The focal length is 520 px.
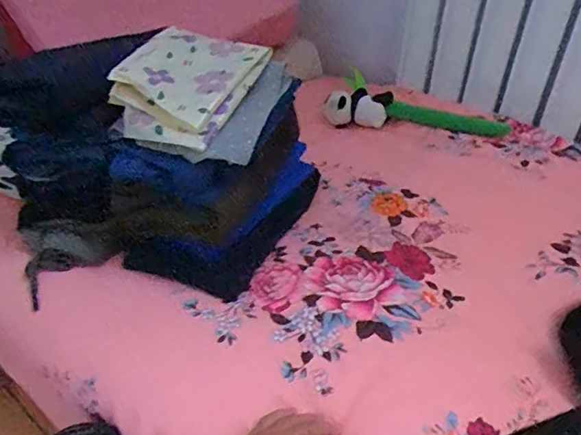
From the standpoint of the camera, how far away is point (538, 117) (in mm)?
1015

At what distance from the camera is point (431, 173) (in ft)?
3.008

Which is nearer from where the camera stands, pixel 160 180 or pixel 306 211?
pixel 160 180

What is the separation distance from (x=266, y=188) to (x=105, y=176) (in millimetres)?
225

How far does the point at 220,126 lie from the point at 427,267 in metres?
0.345

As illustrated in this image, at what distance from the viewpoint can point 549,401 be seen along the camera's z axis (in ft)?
1.864

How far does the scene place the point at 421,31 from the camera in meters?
1.109

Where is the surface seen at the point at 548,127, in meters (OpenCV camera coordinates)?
(0.501, -0.175, 1.012)

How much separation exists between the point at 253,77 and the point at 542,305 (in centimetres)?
49.1

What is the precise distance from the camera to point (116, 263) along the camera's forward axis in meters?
0.719

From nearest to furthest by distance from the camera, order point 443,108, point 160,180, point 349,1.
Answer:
1. point 160,180
2. point 349,1
3. point 443,108

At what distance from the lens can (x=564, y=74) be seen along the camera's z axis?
960 millimetres

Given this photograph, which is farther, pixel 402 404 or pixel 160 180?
pixel 160 180

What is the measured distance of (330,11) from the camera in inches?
38.35

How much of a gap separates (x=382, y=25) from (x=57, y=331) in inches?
32.45

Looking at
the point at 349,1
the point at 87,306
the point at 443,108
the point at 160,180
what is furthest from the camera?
the point at 443,108

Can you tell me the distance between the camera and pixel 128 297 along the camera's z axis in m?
0.717

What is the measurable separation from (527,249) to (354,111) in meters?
0.455

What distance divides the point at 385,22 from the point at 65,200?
0.707 metres

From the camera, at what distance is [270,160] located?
2.310 feet

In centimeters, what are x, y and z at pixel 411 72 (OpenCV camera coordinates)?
(27.1, -32.4, 116.7)

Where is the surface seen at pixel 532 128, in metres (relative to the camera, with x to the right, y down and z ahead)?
(0.476, -0.176, 1.024)

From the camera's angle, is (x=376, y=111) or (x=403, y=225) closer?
(x=403, y=225)
